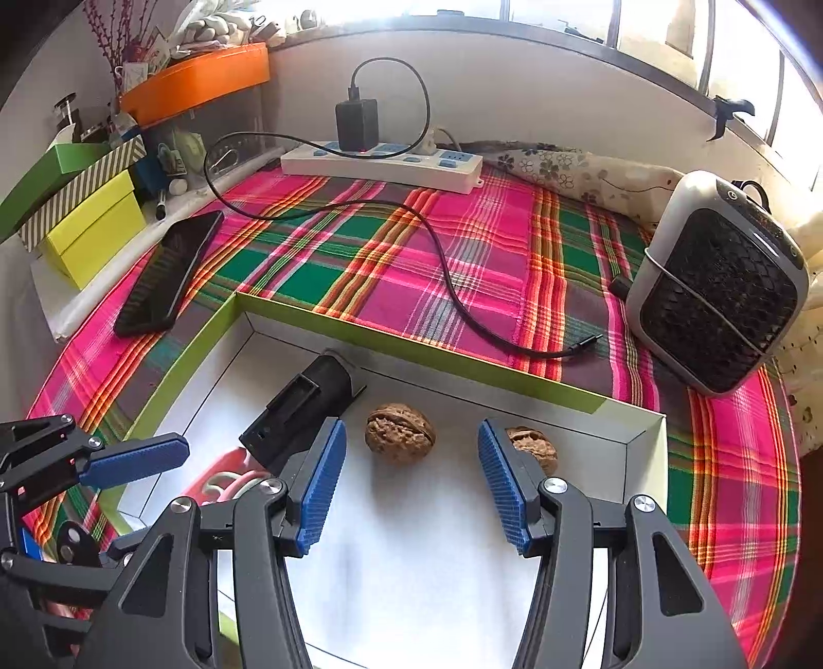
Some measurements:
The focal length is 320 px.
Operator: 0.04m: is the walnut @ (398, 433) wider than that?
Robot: No.
